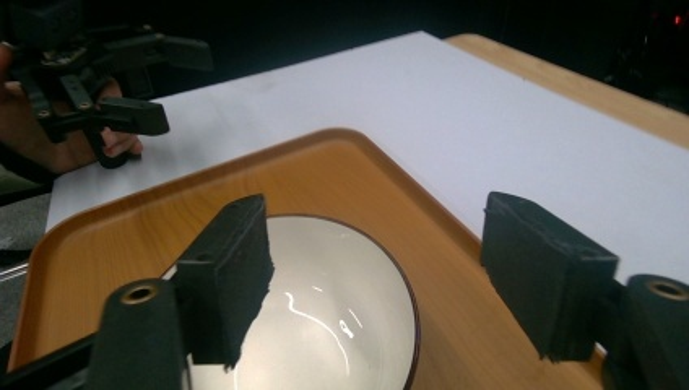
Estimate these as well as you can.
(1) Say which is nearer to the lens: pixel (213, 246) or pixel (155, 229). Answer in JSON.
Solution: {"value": "pixel (213, 246)"}
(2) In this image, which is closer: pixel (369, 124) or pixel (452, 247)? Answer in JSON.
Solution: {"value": "pixel (452, 247)"}
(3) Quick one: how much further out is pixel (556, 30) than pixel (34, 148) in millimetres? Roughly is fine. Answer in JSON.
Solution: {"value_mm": 963}
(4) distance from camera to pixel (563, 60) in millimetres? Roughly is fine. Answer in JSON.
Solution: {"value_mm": 1313}
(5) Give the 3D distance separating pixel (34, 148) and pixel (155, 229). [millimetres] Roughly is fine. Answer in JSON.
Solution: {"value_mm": 141}
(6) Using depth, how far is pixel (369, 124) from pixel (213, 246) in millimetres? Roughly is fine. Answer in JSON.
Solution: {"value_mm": 304}
